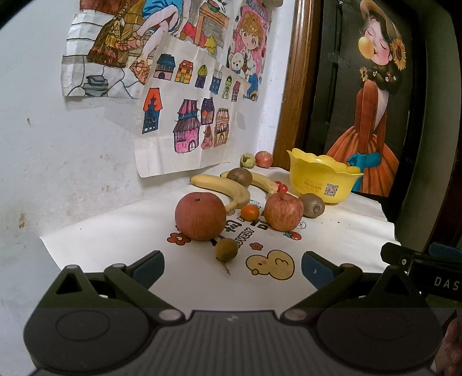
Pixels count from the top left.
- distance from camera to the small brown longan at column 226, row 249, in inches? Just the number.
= 10
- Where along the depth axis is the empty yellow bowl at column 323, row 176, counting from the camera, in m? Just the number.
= 0.45
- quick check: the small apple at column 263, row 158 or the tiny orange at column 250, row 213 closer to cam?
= tiny orange
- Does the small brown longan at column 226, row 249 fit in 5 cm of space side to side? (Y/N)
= Y
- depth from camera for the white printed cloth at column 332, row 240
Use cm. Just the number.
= 34
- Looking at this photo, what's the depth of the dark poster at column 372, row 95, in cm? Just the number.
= 87
